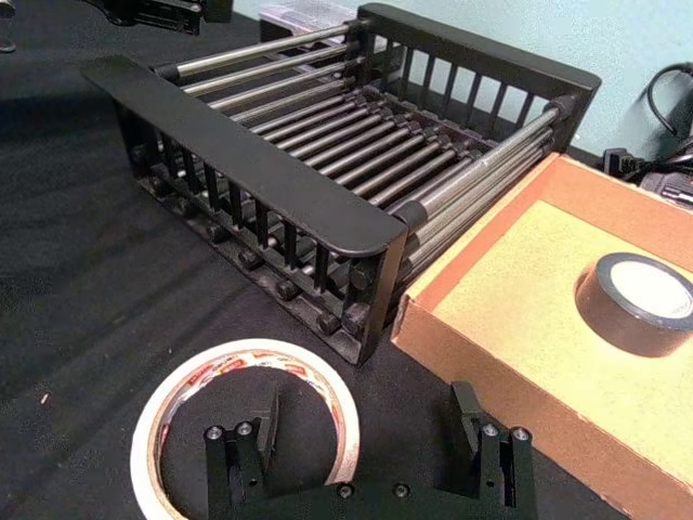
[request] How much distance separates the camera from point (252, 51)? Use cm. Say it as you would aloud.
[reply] thirty-one centimetres
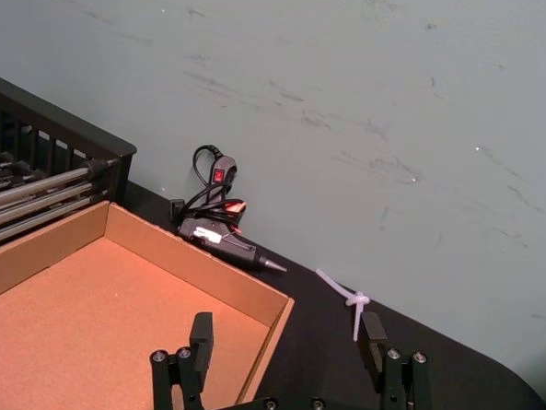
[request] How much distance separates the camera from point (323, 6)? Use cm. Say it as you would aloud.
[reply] thirty-four centimetres
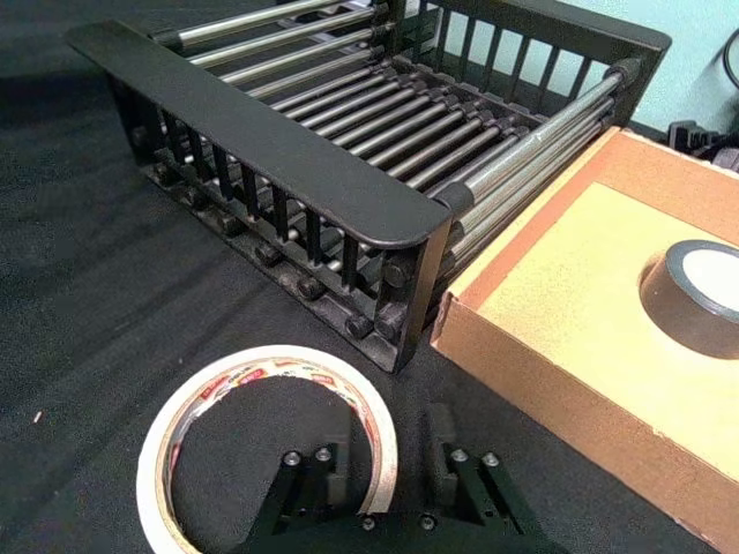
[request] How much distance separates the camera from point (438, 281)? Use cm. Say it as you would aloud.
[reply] nineteen centimetres
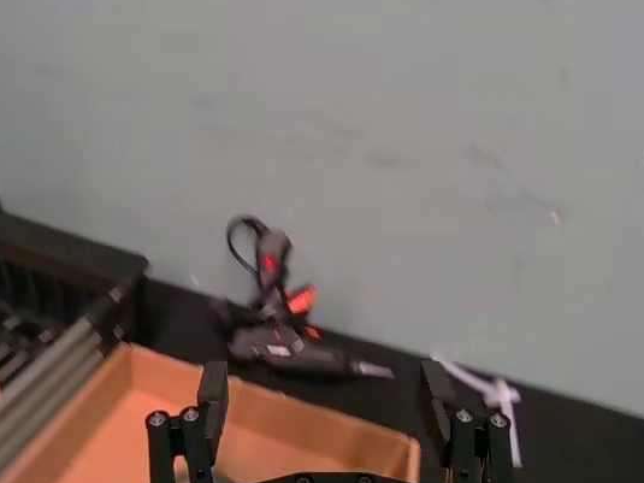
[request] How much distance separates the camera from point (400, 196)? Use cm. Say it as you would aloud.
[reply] thirty-four centimetres
